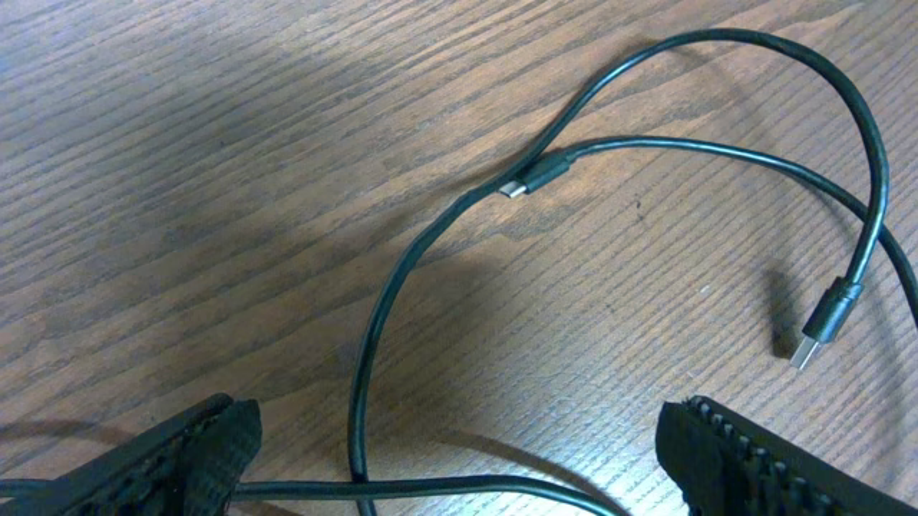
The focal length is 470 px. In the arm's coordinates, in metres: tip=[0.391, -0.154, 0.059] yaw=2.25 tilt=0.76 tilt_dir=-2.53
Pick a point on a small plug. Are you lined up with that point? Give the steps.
Small plug: at (839, 298)
Where the gripper would land if lowered straight down: (445, 414)
Error right in the picture ≈ 0.137 m
Error up in the picture ≈ 0.041 m
Picture right, in the arm's axes = (cos(yaw), sin(yaw)) = (cos(2.25), sin(2.25)) = (-0.628, 0.778)
Picture up, in the arm's axes = (-sin(yaw), cos(yaw)) = (-0.778, -0.628)
Move = error right · picture right + error up · picture up = 0.137 · (-0.628, 0.778) + 0.041 · (-0.778, -0.628) = (-0.118, 0.081) m
New position = tip + move = (0.391, -0.154) + (-0.118, 0.081) = (0.273, -0.073) m
Length of the move = √((-0.118)² + 0.081²) = 0.143 m
Lined up (within 0.02 m)? 0.143 ≥ 0.02, so no
